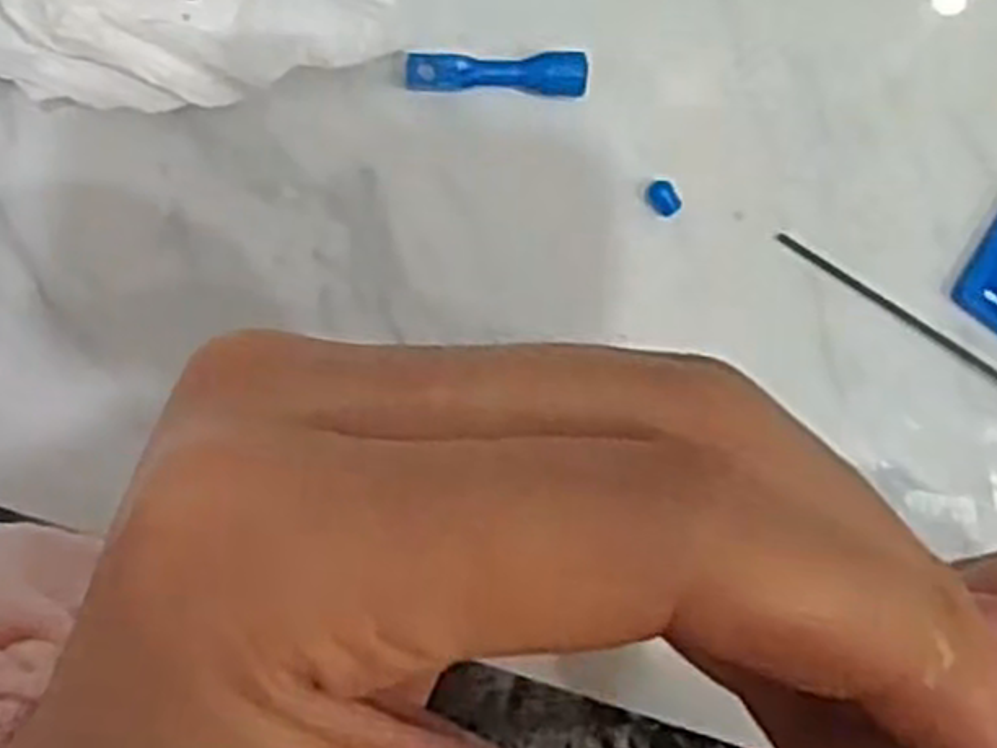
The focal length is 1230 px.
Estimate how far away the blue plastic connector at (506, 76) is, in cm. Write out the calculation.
Endpoints: (403, 75), (589, 75)
True size ~ 3.9 cm
Size in pixels = 589 - 403 = 186 px
Distance = focal length * true size / size in pixels = 1230 * 3.9 / 186 = 25.8 cm
